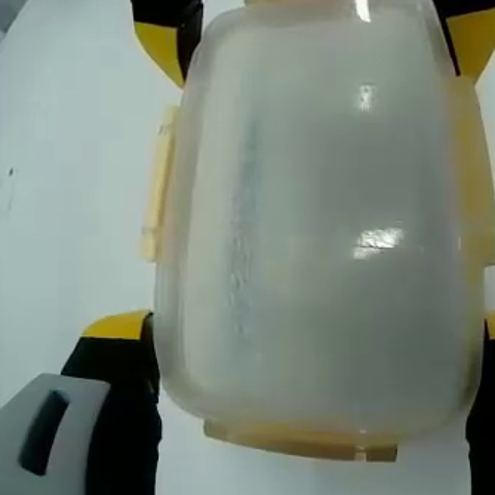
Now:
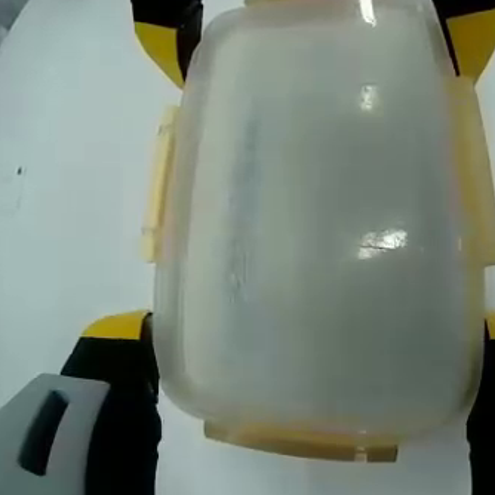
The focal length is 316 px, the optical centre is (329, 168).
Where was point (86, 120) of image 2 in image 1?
[69, 125]
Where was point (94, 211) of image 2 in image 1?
[73, 208]
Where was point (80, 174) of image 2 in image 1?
[63, 174]
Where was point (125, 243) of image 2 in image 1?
[97, 237]
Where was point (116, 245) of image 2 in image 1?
[90, 239]
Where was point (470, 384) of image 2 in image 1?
on the gripper
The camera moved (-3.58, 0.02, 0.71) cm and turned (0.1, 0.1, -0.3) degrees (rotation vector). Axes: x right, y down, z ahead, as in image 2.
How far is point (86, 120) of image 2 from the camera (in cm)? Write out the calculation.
Match in image 1: (69, 125)
Lens distortion: too large to triangulate
Depth by eye ≈ 23.1 cm
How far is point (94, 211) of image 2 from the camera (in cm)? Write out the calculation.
Match in image 1: (73, 208)
Lens distortion: too large to triangulate
Depth by eye ≈ 19.4 cm
